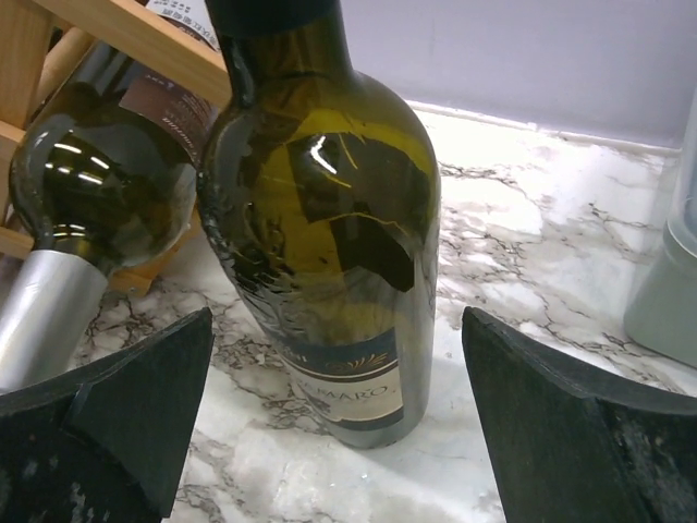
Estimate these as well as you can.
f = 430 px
| the bottle at (318,182) horizontal offset from tool tip | 0.2 cm left |
| distance from camera to the bottle at (318,182) | 10.0 cm |
| distance, fingertips to the rack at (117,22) | 14.7 cm |
